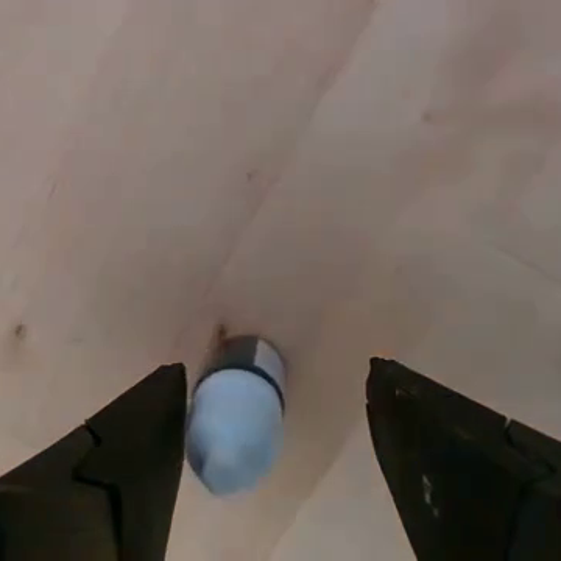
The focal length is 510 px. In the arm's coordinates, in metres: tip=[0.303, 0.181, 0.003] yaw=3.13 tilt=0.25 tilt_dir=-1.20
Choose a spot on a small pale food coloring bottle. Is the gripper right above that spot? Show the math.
Small pale food coloring bottle: pixel (234, 419)
Going straight down, the gripper lands at: (272, 373)
Error right in the image: about -0.007 m
Error up in the image: about -0.001 m
Image right, in the arm's axes = (cos(yaw), sin(yaw)) = (cos(3.13), sin(3.13)) = (-1.000, 0.012)
Image up, in the arm's axes = (-sin(yaw), cos(yaw)) = (-0.012, -1.000)
Move = error right * image right + error up * image up = -0.007 * (-1.000, 0.012) + (-0.001) * (-0.012, -1.000) = (0.007, 0.001) m
Goal = tip + move = (0.303, 0.181) + (0.007, 0.001) = (0.310, 0.182) m
Distance to move = sqrt(0.007^2 + 0.001^2) = 0.007 m
Lined up (within 0.02 m)? 0.007 < 0.02, so yes
